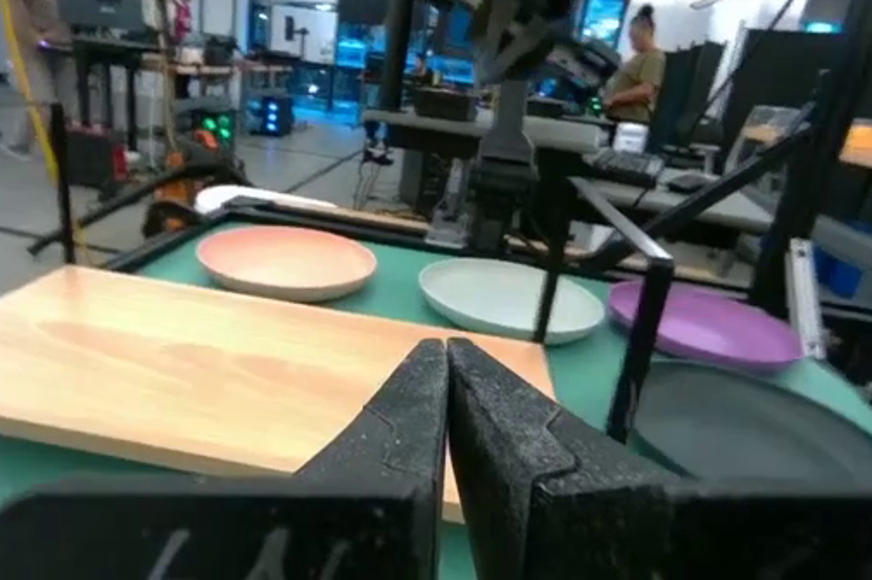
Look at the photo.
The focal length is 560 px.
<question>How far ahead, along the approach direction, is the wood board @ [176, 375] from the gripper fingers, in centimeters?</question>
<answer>19.7 cm</answer>
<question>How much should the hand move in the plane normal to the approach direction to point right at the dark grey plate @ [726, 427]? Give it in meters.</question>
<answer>0.240 m to the right, 0.197 m down</answer>
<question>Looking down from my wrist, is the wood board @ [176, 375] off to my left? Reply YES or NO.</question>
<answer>YES</answer>
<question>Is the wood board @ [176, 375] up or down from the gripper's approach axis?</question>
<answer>down</answer>
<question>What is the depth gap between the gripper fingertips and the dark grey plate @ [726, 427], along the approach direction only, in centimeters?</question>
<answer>26.0 cm</answer>
